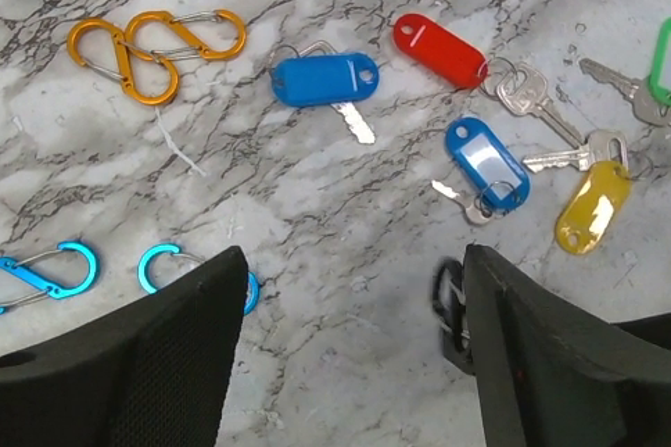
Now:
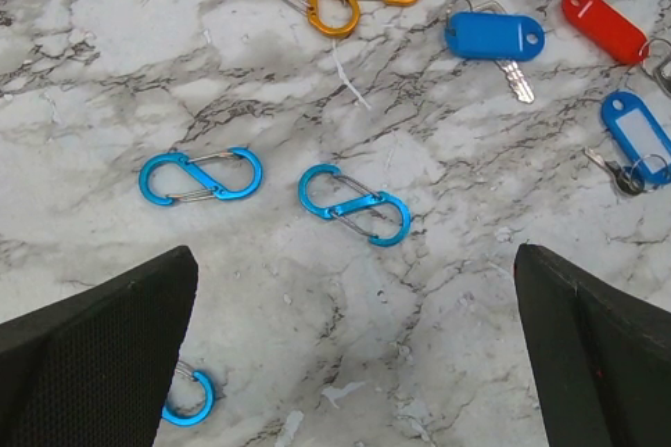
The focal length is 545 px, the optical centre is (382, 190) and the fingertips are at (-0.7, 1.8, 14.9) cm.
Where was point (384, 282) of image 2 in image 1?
[243, 352]
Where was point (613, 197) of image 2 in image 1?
[466, 228]
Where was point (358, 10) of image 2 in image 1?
[177, 73]
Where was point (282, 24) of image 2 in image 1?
[98, 98]
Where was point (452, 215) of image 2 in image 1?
[304, 273]
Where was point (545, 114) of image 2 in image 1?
[389, 152]
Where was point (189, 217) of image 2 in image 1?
[29, 320]
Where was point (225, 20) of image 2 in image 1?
[35, 102]
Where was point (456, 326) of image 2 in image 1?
[322, 383]
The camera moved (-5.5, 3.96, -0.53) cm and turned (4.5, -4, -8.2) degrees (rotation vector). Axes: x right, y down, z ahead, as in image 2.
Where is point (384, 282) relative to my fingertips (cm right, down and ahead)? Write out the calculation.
Match in image 1: (243, 352)
Lens distortion: small
With the camera's turn undone = (243, 352) rotated by (-4.5, 4, 8.2) degrees = (255, 377)
Parallax in x = 255 − 384 = -129 px
Pixels from centre = 255 − 382 = -127 px
Depth = (focal length × move right − pixels from centre × move ahead) ÷ parallax = (545 × (-5.5) − (-127) × (-0.53)) ÷ (-129) = (-2997.5 − 67.31) ÷ (-129) = -3064.81 ÷ (-129) = 23.8 cm
Right of the camera = (x − centre x) × depth ÷ focal length = (384 − 382) × 23.8 ÷ 545 = 0.1 cm
Down from the camera = (y − centre y) × depth ÷ focal length = (282 − 190) × 23.8 ÷ 545 = 4.0 cm
From the fingertips = (right, down, depth) − fingertips = (0.1, 4.0, 23.8) − (-0.7, 1.8, 14.9) = (0.8, 2.2, 8.9) cm
Between the fingers? no
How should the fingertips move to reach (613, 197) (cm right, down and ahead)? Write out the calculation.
Match in image 1: (466, 228)
Lens distortion: small
With the camera's turn undone = (466, 228) rotated by (-4.5, 4, 8.2) degrees = (497, 287)
Parallax in x = 497 − 613 = -116 px
Pixels from centre = 497 − 382 = 115 px
Depth = (focal length × move right − pixels from centre × move ahead) ÷ parallax = (545 × (-5.5) − 115 × (-0.53)) ÷ (-116) = (-2997.5 − (-60.95)) ÷ (-116) = -2936.55 ÷ (-116) = 25.3 cm
Right of the camera = (x − centre x) × depth ÷ focal length = (613 − 382) × 25.3 ÷ 545 = 10.7 cm
Down from the camera = (y − centre y) × depth ÷ focal length = (197 − 190) × 25.3 ÷ 545 = 0.3 cm
From the fingertips = (right, down, depth) − fingertips = (10.7, 0.3, 25.3) − (-0.7, 1.8, 14.9) = (11.4, -1.5, 10.4) cm
Between the fingers? no
